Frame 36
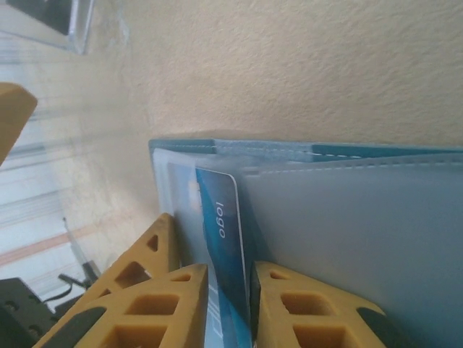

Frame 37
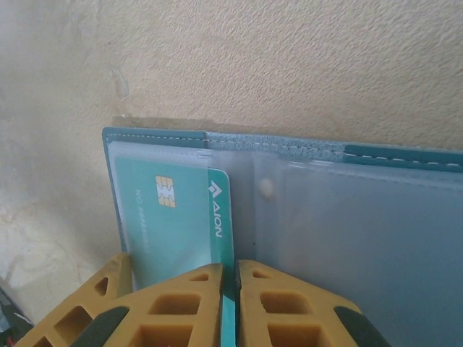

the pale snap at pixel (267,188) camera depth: 80 millimetres
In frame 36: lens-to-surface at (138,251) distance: 108 millimetres
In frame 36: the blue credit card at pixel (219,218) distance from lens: 97 millimetres
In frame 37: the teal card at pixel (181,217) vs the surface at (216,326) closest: the surface at (216,326)
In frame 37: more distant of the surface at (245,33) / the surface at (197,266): the surface at (197,266)
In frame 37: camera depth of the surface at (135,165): 105 millimetres
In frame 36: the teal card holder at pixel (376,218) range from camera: 62 millimetres
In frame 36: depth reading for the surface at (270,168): 82 millimetres
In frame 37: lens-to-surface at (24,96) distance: 178 millimetres
